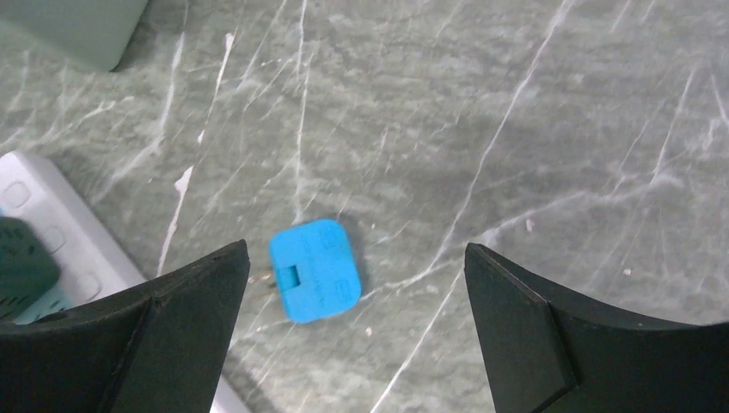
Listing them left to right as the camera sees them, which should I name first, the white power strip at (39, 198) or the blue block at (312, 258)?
The white power strip.

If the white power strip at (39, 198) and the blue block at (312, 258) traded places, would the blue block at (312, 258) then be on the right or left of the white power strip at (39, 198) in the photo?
Left.

